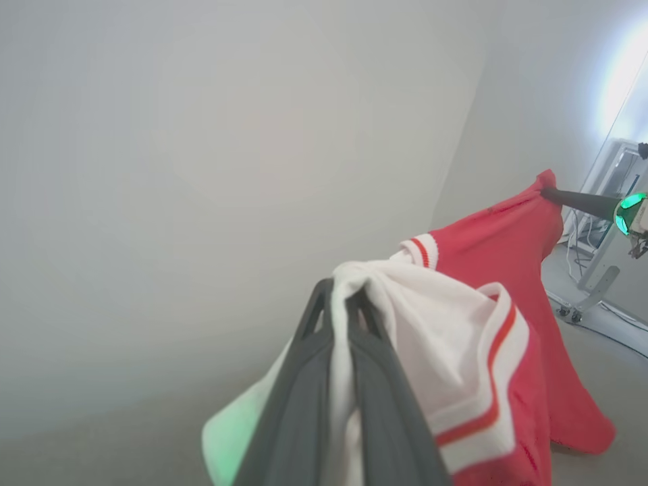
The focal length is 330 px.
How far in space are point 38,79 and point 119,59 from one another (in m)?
0.07

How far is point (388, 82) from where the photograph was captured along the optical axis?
47.6 centimetres

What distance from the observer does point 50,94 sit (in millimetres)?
319

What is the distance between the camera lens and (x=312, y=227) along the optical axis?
21.27 inches

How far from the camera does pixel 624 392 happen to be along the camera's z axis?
480 millimetres

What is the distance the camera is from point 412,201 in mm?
618

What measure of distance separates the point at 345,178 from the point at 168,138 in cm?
25.4

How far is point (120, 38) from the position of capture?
0.32 metres

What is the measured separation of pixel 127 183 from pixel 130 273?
11.5cm

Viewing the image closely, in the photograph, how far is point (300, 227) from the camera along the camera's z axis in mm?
531

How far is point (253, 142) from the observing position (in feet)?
1.42

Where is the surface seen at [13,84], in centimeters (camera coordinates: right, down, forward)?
(-28.4, -14.5, 30.1)

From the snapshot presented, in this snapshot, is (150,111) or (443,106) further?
(443,106)

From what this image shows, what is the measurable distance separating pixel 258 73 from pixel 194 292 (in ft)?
1.03

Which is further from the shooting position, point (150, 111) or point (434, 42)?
point (434, 42)

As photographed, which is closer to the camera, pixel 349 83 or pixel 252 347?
pixel 349 83

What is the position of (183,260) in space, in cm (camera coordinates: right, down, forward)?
(-19.2, 2.3, 47.0)

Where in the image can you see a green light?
(631,200)
